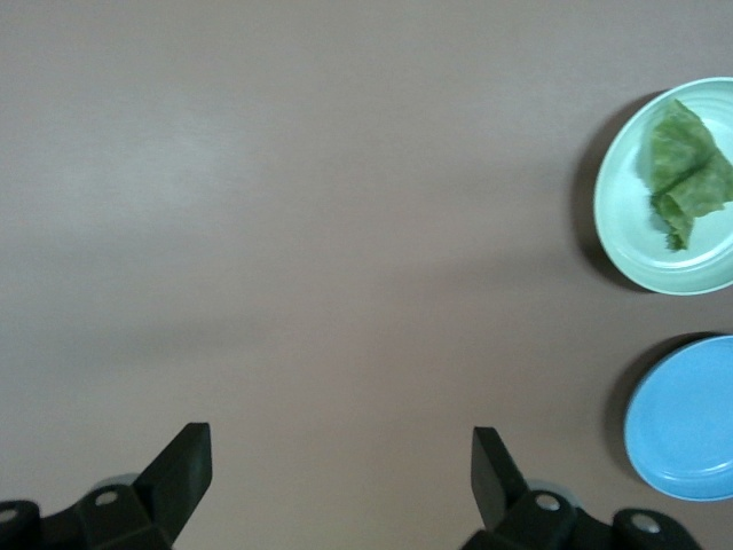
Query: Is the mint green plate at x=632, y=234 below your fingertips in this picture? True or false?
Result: False.
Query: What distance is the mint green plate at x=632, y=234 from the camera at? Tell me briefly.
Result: About 0.439 meters from the camera.
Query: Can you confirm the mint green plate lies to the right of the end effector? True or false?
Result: True.
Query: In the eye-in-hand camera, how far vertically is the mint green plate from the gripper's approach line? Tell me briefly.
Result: About 0.083 meters up.
